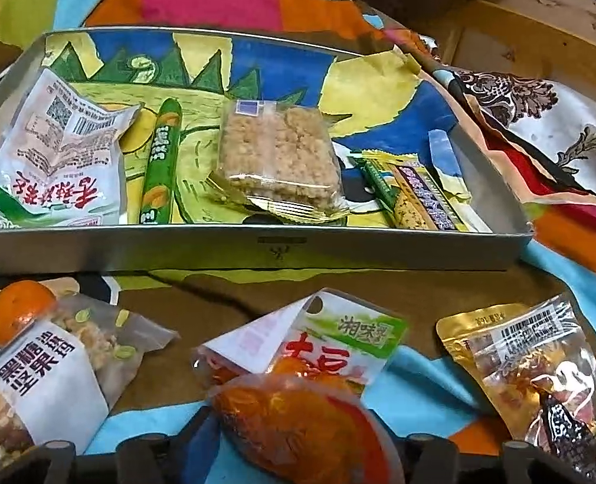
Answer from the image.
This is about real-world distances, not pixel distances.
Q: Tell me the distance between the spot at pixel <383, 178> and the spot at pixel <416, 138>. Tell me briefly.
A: Around 3.7 inches, point to point.
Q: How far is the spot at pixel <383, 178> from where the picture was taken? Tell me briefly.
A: 11.2 inches or so.
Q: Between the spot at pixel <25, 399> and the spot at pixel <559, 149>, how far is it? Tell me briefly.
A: About 17.6 inches.
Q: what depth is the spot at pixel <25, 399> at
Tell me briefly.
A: Depth: 4.2 inches.
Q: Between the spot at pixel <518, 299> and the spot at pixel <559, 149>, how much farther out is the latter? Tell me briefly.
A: Roughly 5.3 inches farther from the camera.
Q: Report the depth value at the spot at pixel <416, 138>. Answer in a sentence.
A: That's 13.9 inches.
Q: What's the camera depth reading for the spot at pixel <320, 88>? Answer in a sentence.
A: Its depth is about 15.2 inches.
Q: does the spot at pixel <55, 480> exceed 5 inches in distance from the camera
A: No.
